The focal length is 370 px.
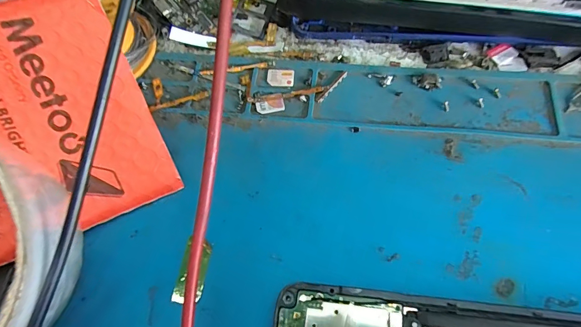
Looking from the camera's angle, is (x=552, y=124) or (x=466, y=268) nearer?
(x=466, y=268)

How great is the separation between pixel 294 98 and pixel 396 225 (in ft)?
0.230

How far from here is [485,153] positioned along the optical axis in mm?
148

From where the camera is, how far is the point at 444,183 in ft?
0.474

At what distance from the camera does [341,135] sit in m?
0.156

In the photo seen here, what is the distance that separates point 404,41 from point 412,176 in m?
0.069

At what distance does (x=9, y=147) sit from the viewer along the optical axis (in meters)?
0.133

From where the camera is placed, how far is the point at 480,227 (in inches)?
5.38

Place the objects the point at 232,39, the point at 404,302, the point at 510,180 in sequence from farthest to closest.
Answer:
1. the point at 232,39
2. the point at 510,180
3. the point at 404,302

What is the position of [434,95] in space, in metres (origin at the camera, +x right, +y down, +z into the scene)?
(0.063, -0.030, 0.161)

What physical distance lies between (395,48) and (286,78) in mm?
55

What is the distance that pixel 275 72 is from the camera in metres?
0.171

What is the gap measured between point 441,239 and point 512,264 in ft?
0.083

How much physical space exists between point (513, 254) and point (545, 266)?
0.011 m

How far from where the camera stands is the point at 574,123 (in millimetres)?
152

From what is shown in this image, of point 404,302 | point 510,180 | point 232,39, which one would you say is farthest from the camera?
point 232,39

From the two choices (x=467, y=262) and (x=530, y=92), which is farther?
(x=530, y=92)

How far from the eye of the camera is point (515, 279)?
0.421ft

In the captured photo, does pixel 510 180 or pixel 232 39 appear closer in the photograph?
pixel 510 180

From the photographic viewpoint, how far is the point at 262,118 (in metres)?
0.162

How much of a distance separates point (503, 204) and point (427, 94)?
5.5cm

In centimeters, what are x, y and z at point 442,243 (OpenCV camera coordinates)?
(5.6, 2.9, 13.5)

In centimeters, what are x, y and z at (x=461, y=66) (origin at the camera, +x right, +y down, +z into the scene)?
(7.8, -4.4, 16.8)
